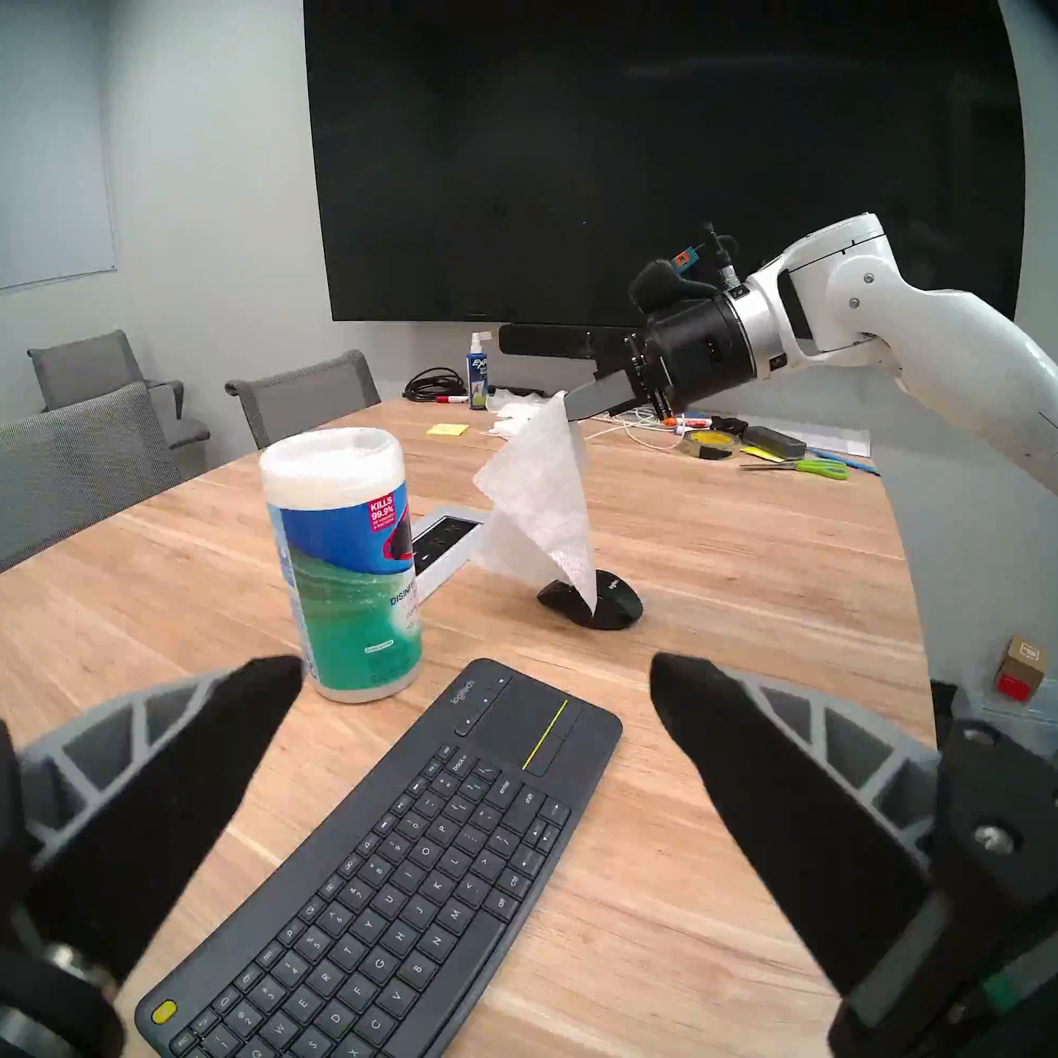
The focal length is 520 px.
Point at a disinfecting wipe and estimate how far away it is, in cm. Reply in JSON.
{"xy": [335, 486], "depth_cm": 34.7}
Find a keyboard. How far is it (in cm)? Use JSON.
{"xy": [363, 953], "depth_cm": 24.6}
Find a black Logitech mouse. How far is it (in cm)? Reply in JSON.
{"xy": [619, 604], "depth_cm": 50.6}
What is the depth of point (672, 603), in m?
0.552
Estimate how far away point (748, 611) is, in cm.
53.1
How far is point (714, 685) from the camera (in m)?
0.087
